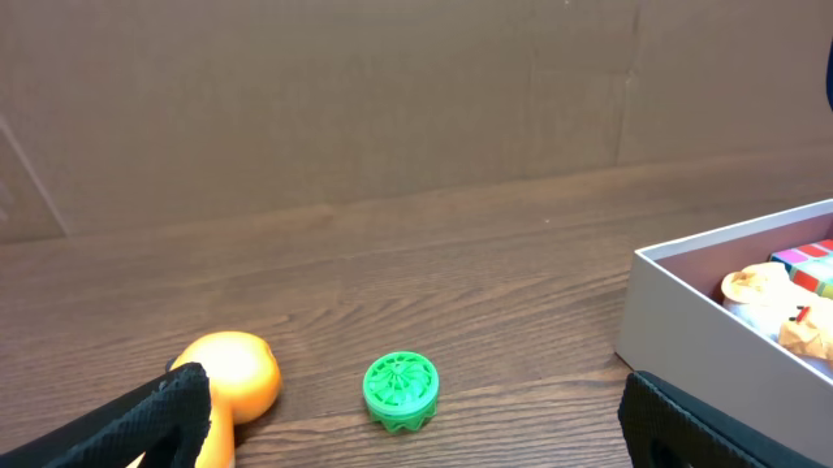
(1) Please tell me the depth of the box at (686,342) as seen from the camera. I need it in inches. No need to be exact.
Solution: Approximately 10 inches
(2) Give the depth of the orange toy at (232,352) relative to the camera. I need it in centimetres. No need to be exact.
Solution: Approximately 27 centimetres
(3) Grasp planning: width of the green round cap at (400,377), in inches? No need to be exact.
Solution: Approximately 2 inches
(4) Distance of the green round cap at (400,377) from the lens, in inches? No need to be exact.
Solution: Approximately 11 inches
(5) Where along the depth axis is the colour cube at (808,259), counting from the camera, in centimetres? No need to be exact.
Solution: Approximately 30 centimetres
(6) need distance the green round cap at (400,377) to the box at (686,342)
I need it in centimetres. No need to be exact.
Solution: Approximately 18 centimetres
